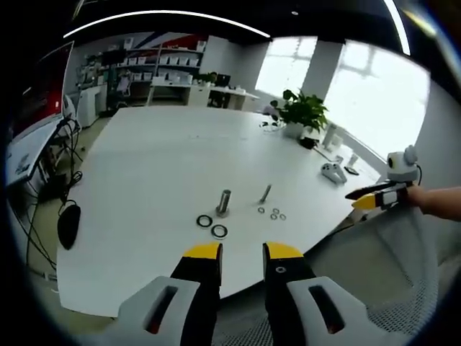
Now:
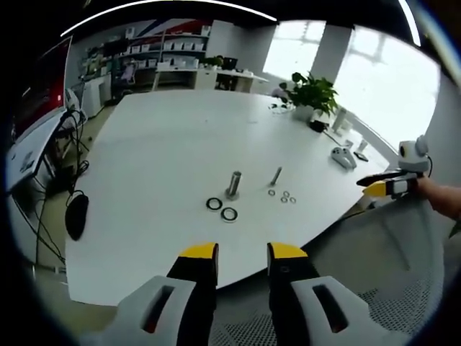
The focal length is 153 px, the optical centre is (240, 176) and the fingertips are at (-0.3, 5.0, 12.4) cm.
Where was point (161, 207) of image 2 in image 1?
[152, 222]
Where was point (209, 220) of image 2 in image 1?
[199, 237]
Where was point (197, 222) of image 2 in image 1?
[188, 238]
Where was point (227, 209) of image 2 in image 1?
[217, 226]
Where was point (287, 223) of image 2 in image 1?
[277, 239]
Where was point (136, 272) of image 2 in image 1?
[127, 284]
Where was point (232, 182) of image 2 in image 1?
[222, 199]
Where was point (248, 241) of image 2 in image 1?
[240, 258]
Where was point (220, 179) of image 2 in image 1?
[211, 196]
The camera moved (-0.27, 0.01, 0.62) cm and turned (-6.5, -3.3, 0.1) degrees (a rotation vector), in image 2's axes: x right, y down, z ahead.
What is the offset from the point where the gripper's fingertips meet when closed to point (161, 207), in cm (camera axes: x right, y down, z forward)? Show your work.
In image 1: (152, 222)
Lens distortion: too large to triangulate
Depth by eye ≈ 28.7 cm
Right of the camera ≈ -16.5 cm
Down from the camera ≈ 6.5 cm
Offset = (right, down, depth) − fingertips = (-16.5, 6.5, 28.7) − (-0.3, 5.0, 12.4) = (-16.2, 1.5, 16.3) cm
Between the fingers? no
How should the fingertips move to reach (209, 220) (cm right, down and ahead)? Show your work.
In image 1: (199, 237)
Lens distortion: small
With the camera's turn undone = (199, 237) rotated by (6.5, 3.3, -0.1) degrees = (210, 217)
Parallax in y = 217 − 220 = -3 px, too small to triangulate
Depth by eye ≈ 29.5 cm
Right of the camera ≈ -6.2 cm
Down from the camera ≈ 9.0 cm
Offset = (right, down, depth) − fingertips = (-6.2, 9.0, 29.5) − (-0.3, 5.0, 12.4) = (-5.9, 4.0, 17.1) cm
Between the fingers? no
